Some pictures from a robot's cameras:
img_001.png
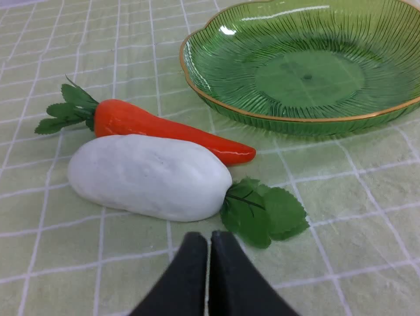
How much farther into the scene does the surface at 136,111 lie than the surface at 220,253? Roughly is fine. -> 9 in
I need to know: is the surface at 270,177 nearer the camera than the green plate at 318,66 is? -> Yes
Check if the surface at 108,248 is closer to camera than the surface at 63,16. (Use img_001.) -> Yes
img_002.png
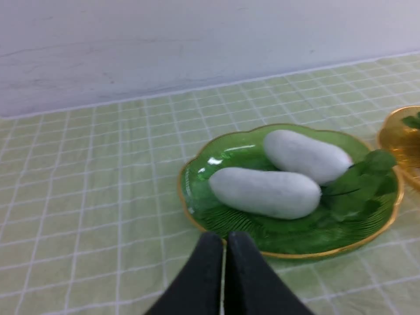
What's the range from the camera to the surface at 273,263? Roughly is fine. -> 16 in
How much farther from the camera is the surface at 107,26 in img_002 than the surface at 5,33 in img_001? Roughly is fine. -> 5 in
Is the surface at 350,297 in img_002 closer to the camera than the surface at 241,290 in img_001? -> No
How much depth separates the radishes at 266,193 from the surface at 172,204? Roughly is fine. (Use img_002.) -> 3 in
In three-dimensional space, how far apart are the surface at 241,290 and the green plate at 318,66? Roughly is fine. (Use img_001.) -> 15 in
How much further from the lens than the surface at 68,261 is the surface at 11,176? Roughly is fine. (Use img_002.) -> 6 in
